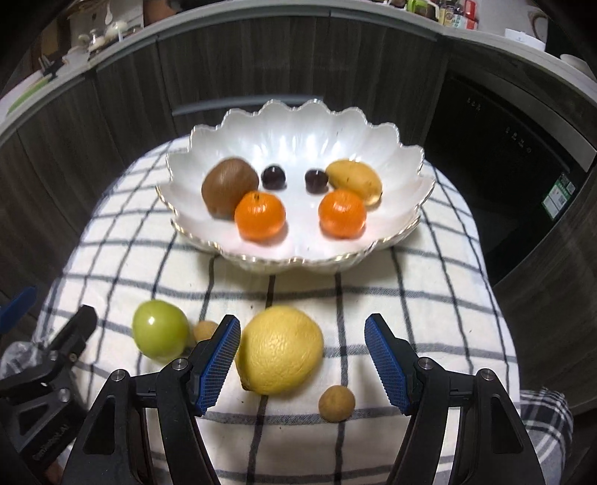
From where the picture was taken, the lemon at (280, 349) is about 0.125 m away.
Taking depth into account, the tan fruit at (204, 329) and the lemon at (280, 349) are 0.070 m apart.
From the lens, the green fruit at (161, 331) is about 0.134 m away.
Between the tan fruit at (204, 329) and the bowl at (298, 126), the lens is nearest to the tan fruit.
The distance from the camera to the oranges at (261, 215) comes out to 0.197 m.
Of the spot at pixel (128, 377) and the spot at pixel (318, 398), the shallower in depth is the spot at pixel (128, 377).
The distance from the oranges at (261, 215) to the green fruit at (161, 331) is 0.126 m.
